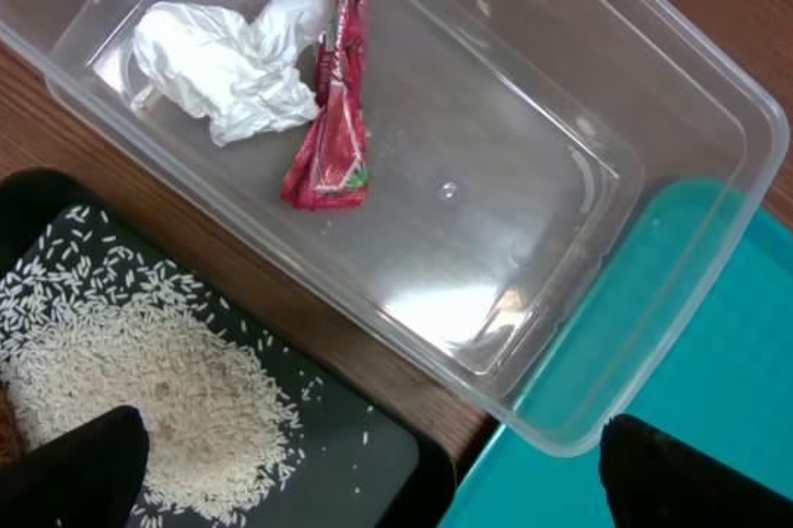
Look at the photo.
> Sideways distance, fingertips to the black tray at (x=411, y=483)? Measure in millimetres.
21 millimetres right
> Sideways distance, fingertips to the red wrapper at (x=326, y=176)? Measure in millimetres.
26 millimetres left
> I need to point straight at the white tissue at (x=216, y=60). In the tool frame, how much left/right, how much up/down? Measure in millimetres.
74 millimetres left and 61 millimetres up
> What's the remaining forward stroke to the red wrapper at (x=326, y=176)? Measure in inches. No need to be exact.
7 inches
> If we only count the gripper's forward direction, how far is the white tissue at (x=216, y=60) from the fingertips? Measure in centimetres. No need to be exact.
17 centimetres
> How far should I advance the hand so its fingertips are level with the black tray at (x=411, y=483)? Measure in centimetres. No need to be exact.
12 centimetres
